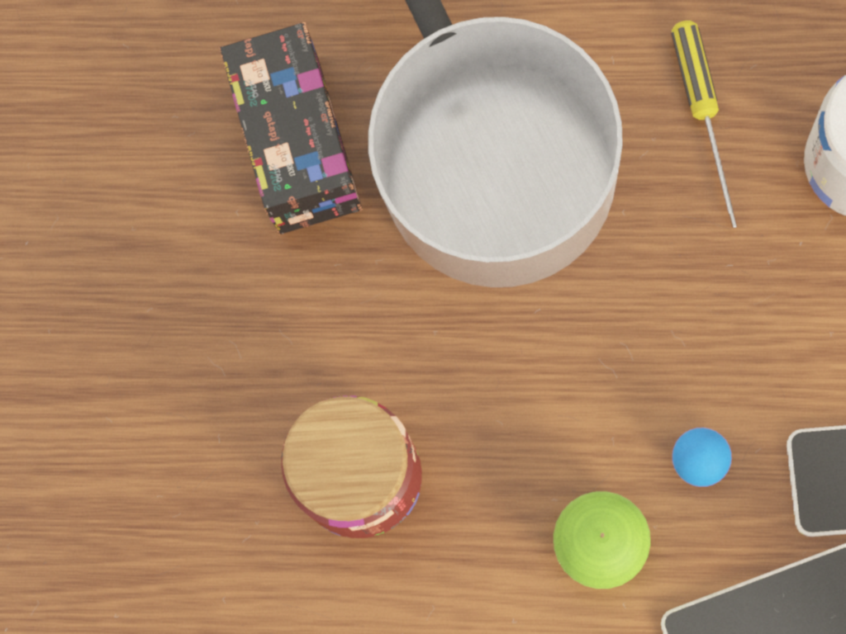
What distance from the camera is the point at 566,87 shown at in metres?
1.517

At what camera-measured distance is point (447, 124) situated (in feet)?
4.980

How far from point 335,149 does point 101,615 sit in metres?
0.362

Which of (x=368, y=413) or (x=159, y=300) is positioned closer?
(x=368, y=413)

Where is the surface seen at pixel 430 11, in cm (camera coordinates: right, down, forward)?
(0.5, -20.7, 143.7)

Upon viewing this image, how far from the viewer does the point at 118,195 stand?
1.529 meters

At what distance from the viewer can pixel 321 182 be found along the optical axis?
56.64 inches

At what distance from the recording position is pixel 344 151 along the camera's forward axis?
59.27 inches

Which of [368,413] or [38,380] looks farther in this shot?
[38,380]

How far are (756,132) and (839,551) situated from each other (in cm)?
30.1

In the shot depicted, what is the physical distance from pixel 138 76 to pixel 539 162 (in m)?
0.300

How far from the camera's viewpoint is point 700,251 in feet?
4.894

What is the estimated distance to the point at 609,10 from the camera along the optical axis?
5.019 feet

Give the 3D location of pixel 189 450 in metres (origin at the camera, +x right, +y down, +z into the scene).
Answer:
(-0.164, 0.094, 1.490)

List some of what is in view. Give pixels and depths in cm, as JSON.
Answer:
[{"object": "pot", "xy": [495, 148], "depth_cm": 151.2}, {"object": "jar", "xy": [351, 466], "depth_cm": 137.1}]

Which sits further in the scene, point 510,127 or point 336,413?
point 510,127

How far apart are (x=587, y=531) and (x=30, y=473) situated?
0.398 meters

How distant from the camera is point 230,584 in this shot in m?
1.470
